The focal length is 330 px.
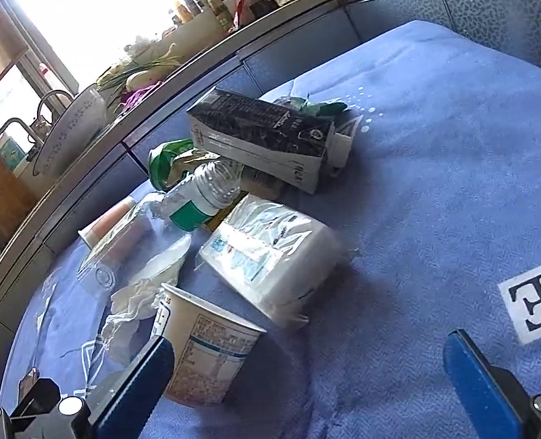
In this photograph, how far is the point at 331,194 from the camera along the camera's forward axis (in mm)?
250

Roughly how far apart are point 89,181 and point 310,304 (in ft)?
2.646

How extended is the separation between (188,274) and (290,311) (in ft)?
0.481

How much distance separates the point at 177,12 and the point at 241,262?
1.385 meters

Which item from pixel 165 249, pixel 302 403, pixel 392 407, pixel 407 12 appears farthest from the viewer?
pixel 407 12

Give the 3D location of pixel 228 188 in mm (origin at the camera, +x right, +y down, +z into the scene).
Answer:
(-34, -25, 260)

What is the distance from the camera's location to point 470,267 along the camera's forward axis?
14.8cm

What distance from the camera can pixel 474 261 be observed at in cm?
14.9

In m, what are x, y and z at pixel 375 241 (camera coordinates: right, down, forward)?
(0.066, 0.014, 0.197)

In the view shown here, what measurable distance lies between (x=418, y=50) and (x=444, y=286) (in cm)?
30.7

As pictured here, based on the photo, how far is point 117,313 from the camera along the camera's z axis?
261 millimetres

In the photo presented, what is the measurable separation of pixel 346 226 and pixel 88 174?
797 millimetres

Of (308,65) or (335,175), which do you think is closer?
(335,175)

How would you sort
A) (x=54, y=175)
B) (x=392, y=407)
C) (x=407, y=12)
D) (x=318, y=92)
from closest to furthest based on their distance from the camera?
(x=392, y=407)
(x=318, y=92)
(x=407, y=12)
(x=54, y=175)

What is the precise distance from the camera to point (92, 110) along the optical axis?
0.854 metres

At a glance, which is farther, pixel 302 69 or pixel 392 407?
pixel 302 69

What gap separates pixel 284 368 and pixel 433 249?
11.1 centimetres

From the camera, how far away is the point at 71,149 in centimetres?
81.8

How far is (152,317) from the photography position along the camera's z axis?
278 mm

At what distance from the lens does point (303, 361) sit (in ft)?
0.557

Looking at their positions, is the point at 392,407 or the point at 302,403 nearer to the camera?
the point at 392,407

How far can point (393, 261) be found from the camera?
18.0 centimetres

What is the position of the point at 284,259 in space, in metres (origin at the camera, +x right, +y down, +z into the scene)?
(0.007, 0.022, 0.176)
